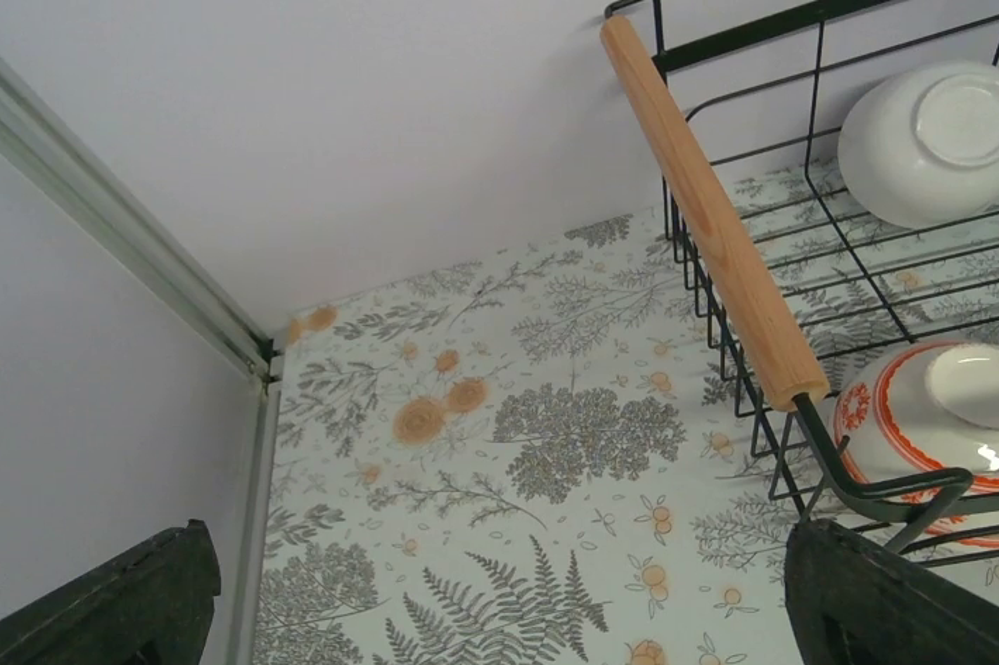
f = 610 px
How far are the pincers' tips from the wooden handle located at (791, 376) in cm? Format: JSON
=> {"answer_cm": 13.6}
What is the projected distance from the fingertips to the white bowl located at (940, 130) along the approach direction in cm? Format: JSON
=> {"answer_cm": 32.8}
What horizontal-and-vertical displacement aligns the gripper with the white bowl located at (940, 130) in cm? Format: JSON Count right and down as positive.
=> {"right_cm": 27.9, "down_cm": -2.9}
